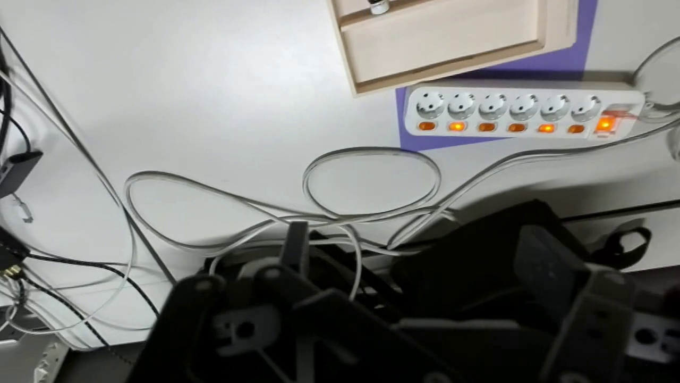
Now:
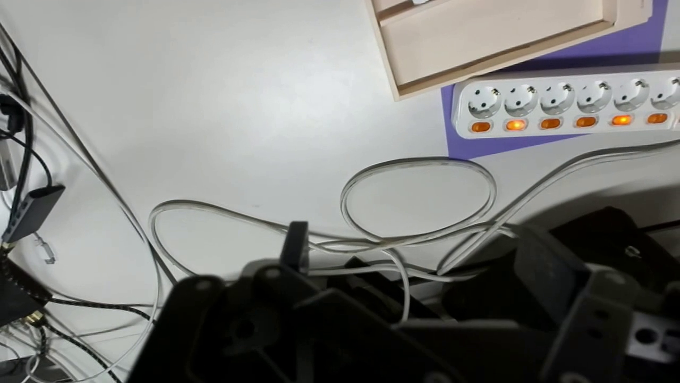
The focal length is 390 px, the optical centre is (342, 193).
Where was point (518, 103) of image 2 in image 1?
[461, 107]
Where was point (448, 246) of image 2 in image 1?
[397, 225]
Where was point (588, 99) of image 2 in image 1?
[521, 108]
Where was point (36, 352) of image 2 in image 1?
[14, 302]
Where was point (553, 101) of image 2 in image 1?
[491, 107]
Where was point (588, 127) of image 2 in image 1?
[518, 132]
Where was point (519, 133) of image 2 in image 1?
[460, 133]
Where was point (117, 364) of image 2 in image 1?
[94, 316]
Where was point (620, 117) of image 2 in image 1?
[546, 125]
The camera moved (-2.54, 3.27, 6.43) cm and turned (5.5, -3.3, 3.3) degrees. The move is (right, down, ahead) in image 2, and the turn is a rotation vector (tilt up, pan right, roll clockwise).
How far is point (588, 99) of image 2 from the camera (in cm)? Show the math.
In image 1: (521, 108)
Lens distortion: small
With the camera's turn undone = (521, 108) rotated by (-5.5, 3.3, -3.3) degrees = (541, 134)
Disparity in x = 541 − 588 = -47 px
Pixels from centre = 541 − 342 = 199 px
Depth = (focal length × move right − pixels from centre × move ahead) / disparity = (390 × (-2.54) − 199 × 6.43) / (-47) = (-990.6 − 1279.57) / (-47) = -2270.17 / (-47) = 48.3 cm
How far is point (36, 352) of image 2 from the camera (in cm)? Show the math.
In image 1: (14, 302)
Lens distortion: small
With the camera's turn undone = (14, 302) rotated by (-5.5, 3.3, -3.3) degrees = (48, 356)
Disparity in x = 48 − 36 = 12 px
Pixels from centre = 48 − 342 = -294 px
Depth = (focal length × move right − pixels from centre × move ahead) / disparity = (390 × (-2.54) − (-294) × 6.43) / 12 = (-990.6 − (-1890.42)) / 12 = 899.82 / 12 = 75.0 cm
